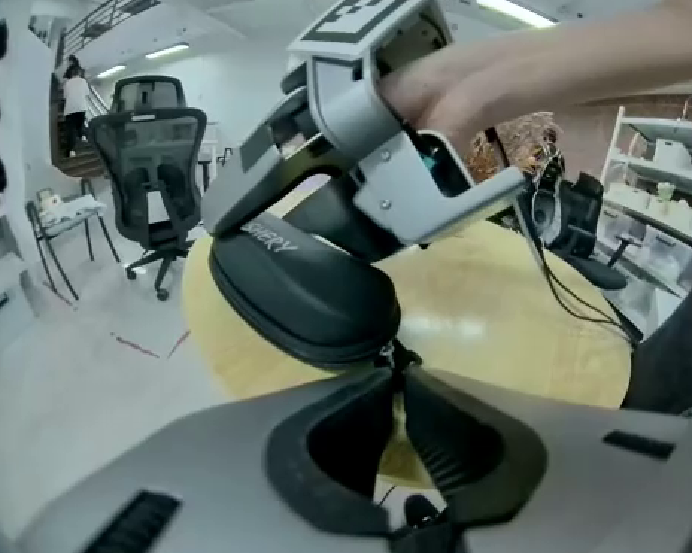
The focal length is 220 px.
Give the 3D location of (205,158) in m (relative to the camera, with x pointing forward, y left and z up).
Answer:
(1.186, 0.868, 0.668)

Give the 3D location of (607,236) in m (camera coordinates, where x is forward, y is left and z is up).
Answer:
(1.174, -2.368, 0.333)

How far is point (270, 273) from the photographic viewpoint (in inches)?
5.53

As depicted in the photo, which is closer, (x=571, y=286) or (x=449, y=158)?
(x=449, y=158)

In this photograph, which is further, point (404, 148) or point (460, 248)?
point (460, 248)

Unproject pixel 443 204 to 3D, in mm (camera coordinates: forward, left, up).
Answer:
(98, -47, 35)

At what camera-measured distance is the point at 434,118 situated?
99 mm

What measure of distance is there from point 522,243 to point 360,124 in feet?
1.39

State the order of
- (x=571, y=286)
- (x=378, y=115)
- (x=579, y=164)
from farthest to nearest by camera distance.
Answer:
(x=579, y=164) > (x=571, y=286) > (x=378, y=115)

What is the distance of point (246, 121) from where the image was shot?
136.97 inches

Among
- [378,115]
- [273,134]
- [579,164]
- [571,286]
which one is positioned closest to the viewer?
[378,115]

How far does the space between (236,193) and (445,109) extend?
0.443 feet

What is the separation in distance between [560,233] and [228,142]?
5.03 metres

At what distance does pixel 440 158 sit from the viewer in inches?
4.00

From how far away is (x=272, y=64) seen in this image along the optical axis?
293.2cm

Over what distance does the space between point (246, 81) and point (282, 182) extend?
15.681 ft

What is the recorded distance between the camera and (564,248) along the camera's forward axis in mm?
1093

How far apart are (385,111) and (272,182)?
3.07 inches

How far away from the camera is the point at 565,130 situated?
2.02m

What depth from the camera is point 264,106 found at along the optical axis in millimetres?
3329

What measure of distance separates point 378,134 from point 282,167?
59 mm

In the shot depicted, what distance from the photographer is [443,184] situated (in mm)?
102

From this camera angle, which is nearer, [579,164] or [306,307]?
[306,307]
